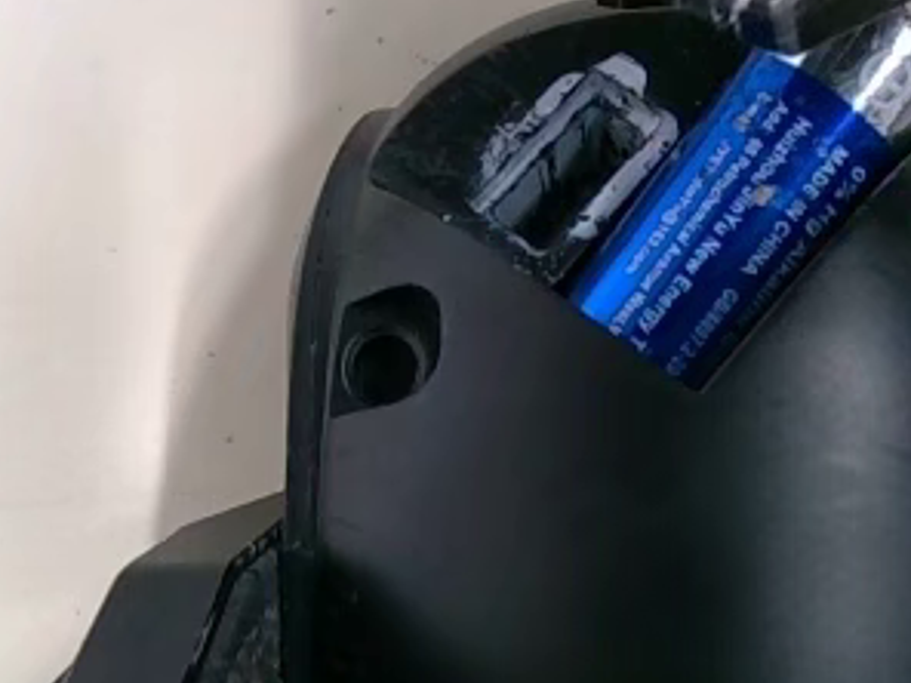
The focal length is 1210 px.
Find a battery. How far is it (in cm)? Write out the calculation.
Location: (810, 130)
Edge pixels: (625, 337), (905, 17)
Span in pixels = √((905 - 625)² + (337 - 17)²) = 425 px
True span ≈ 3.1 cm
Distance = focal length × true span / span in pixels = 1210 × 3.1 / 425 = 8.8 cm
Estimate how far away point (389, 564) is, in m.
0.080
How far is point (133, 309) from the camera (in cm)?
11.3
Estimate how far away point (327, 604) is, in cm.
8.0
